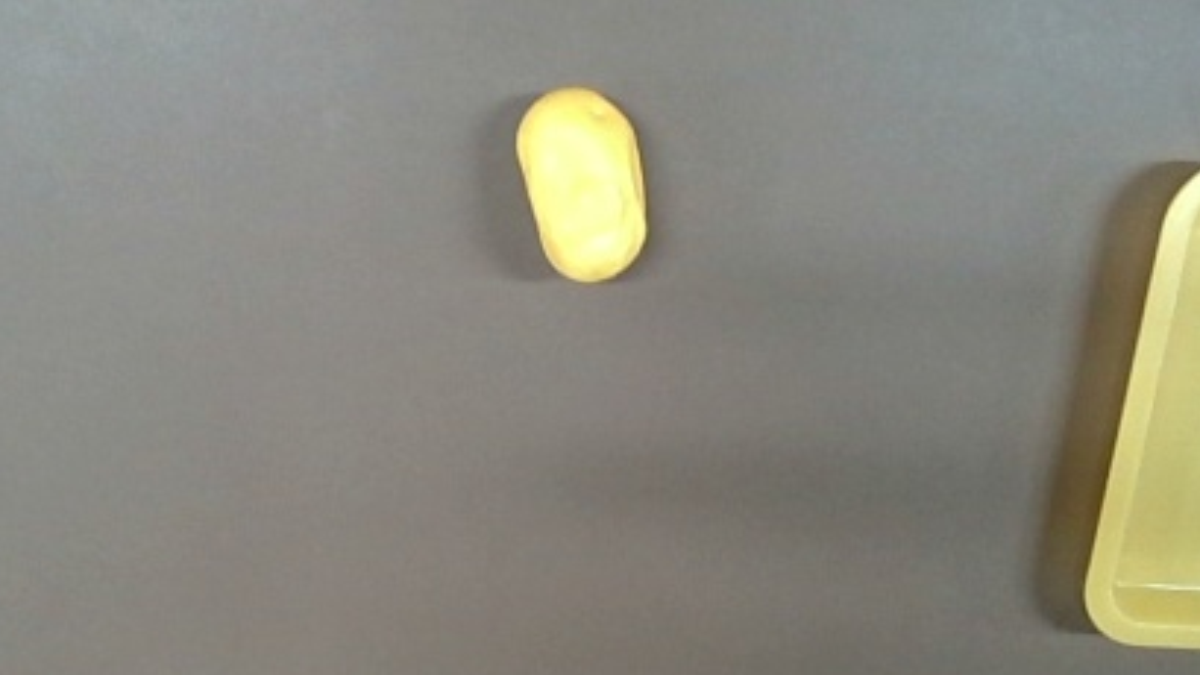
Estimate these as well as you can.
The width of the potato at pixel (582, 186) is 59mm.
